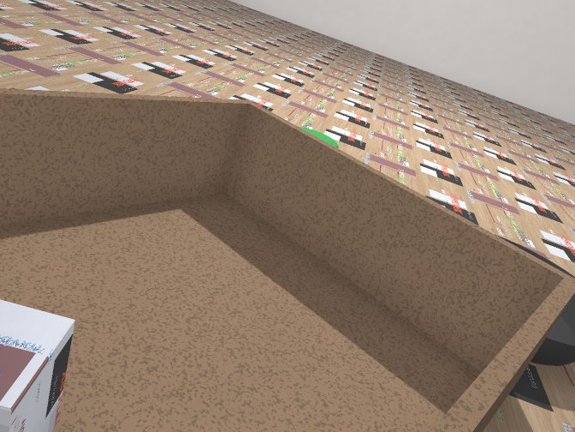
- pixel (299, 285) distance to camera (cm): 50.6
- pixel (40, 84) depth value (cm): 80.0
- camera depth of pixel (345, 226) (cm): 54.2
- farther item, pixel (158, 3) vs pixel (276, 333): pixel (158, 3)
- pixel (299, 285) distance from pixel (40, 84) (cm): 56.3
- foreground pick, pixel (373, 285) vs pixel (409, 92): pixel (373, 285)
